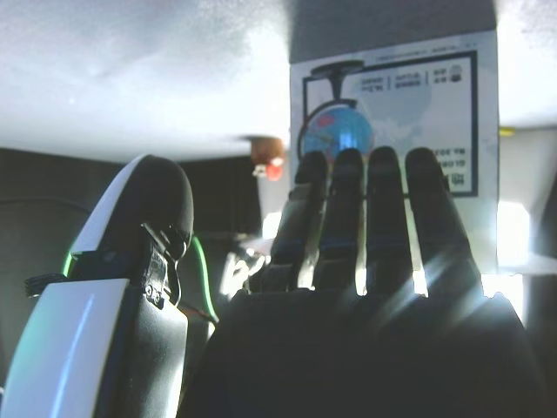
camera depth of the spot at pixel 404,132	200 mm.
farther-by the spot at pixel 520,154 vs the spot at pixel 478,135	317 mm.
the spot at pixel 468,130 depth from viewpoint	187 mm.
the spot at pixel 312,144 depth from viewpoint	222 mm.
